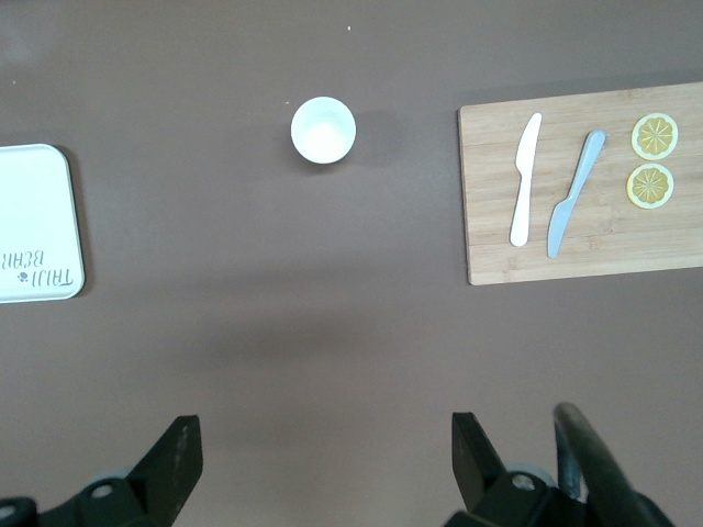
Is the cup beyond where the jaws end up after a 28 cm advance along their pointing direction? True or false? True.
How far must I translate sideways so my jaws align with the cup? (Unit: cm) 2.4 left
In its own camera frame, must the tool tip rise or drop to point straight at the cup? up
